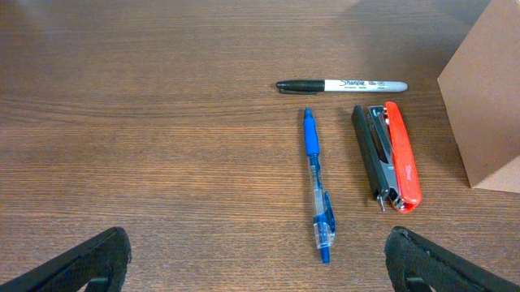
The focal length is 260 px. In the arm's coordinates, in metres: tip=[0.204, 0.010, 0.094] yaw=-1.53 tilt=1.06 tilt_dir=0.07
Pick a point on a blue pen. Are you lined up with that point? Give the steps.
Blue pen: at (323, 215)
Going straight down, the gripper lands at: (266, 282)
Offset right in the image ≈ 0.045 m
Offset up in the image ≈ 0.045 m
Image right, in the arm's axes = (cos(yaw), sin(yaw)) = (cos(-1.53), sin(-1.53)) = (0.041, -0.999)
Image up, in the arm's axes = (-sin(yaw), cos(yaw)) = (0.999, 0.041)
Move = offset right × image right + offset up × image up = 0.045 × (0.041, -0.999) + 0.045 × (0.999, 0.041) = (0.047, -0.043) m
Goal = tip + move = (0.204, 0.010) + (0.047, -0.043) = (0.251, -0.033) m
Length of the move = √(0.047² + (-0.043)²) = 0.064 m
Lined up (within 0.02 m)? 0.064 ≥ 0.02, so no
